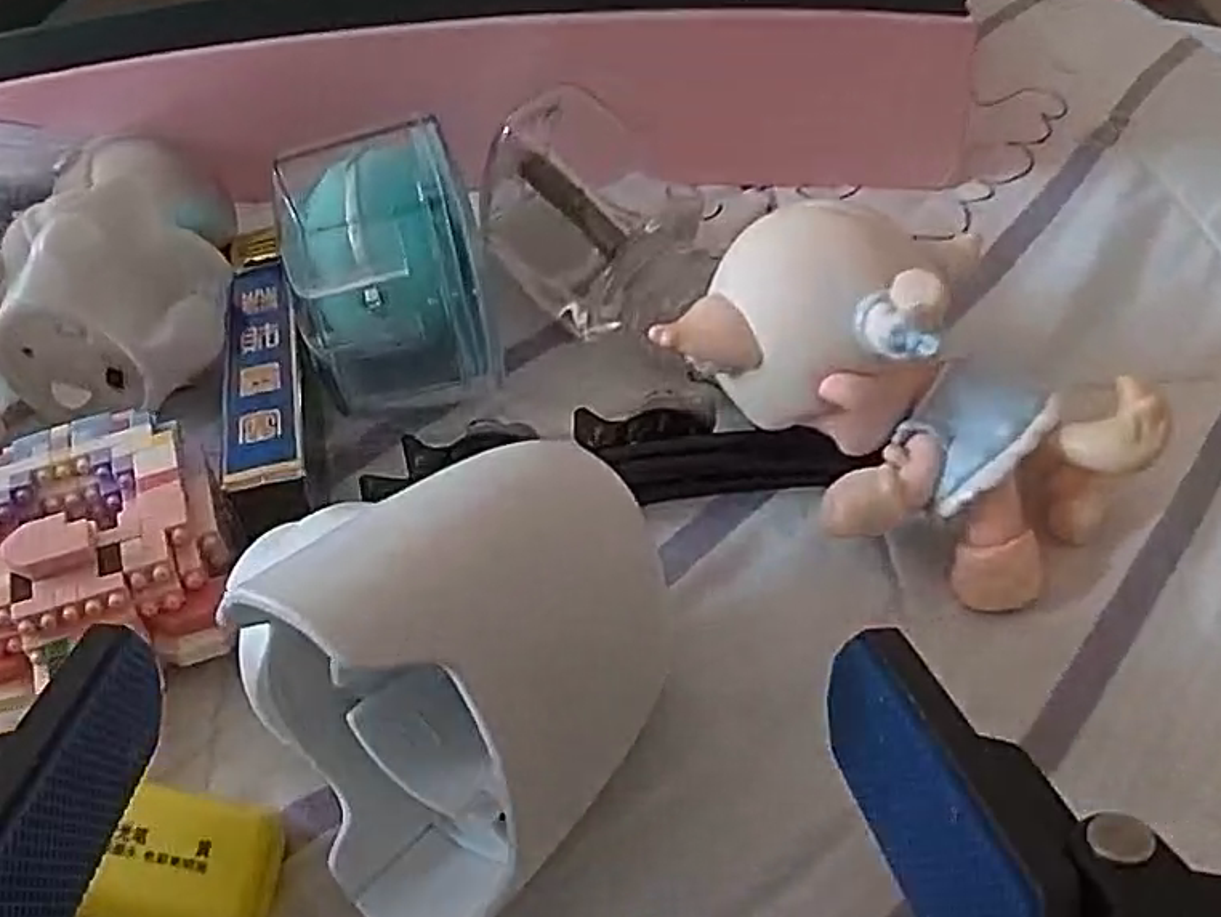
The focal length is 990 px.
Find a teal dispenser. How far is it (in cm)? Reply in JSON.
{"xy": [388, 279], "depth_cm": 16.6}
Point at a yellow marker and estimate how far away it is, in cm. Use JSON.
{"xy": [189, 866], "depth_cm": 11.5}
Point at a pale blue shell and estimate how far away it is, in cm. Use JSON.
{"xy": [468, 680], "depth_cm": 9.8}
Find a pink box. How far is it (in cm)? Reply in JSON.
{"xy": [460, 71], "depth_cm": 22.3}
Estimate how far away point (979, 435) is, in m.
0.14
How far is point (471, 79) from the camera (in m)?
0.22
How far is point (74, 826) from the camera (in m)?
0.09
